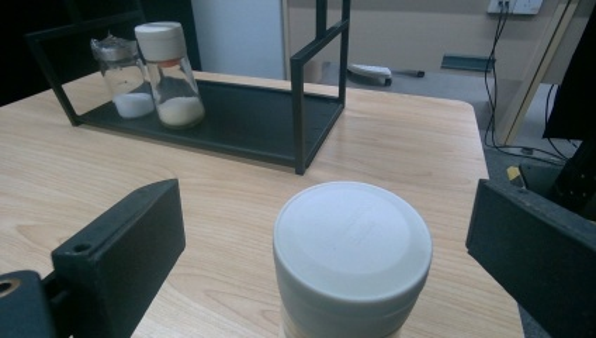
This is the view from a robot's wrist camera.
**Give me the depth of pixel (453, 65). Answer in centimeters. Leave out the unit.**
144.3

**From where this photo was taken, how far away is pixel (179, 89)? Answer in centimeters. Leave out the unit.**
44.5

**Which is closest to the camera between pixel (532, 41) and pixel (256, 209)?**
pixel (256, 209)

